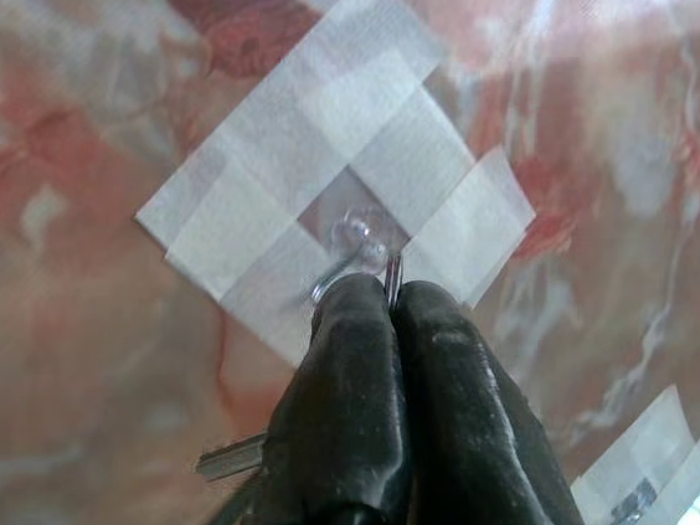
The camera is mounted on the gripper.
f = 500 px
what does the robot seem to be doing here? gripping a small clear or shiny item
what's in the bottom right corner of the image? Pale strips of what looks like tape, with a small shiny dark patch between them.
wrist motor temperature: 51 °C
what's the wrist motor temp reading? The wrist motor is at 51 °C.
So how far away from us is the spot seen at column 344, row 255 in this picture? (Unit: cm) 16.4cm.
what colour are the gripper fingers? black
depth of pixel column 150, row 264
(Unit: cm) 14.2cm.
